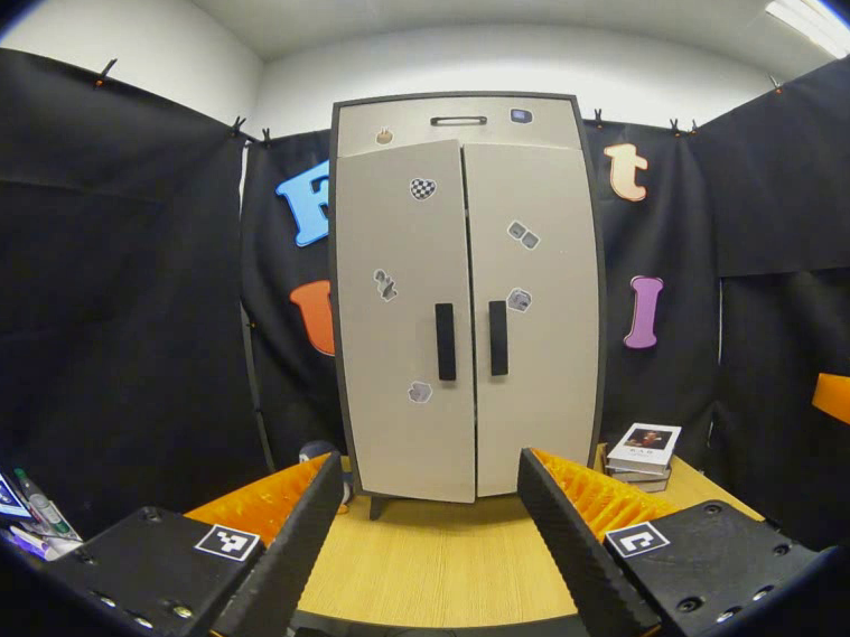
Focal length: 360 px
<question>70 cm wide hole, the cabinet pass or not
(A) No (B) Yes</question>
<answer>B</answer>
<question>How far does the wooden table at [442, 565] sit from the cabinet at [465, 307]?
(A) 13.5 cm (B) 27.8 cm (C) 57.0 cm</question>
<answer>C</answer>
